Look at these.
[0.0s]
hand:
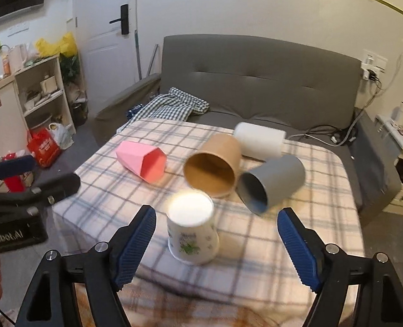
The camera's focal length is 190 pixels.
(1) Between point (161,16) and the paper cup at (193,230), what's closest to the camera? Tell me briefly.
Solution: The paper cup at (193,230) is nearer.
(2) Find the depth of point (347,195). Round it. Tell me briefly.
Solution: Roughly 30 cm from the viewpoint.
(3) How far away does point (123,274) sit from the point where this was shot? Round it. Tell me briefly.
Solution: Close to 7 cm.
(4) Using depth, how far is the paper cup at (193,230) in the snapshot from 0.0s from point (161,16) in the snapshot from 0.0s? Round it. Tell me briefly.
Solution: About 133 cm apart.
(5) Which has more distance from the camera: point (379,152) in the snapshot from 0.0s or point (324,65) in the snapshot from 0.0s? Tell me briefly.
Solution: Point (324,65) in the snapshot from 0.0s is further away.
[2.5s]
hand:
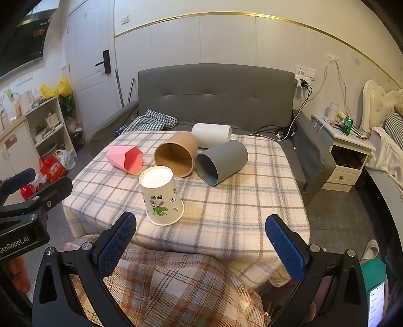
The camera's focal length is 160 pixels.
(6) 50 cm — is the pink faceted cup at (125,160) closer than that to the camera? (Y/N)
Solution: Y.
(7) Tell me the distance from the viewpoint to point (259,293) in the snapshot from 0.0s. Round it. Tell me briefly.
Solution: Looks like 19 cm.
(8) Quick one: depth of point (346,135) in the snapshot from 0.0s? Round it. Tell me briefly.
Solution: Maybe 77 cm.
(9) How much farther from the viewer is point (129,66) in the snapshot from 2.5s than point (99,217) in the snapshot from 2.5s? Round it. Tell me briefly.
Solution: Something like 77 cm.
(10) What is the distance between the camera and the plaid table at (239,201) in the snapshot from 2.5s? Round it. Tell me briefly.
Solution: The camera is 28 cm from the plaid table at (239,201) in the snapshot from 2.5s.
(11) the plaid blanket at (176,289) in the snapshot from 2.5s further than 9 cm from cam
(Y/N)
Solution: Y.
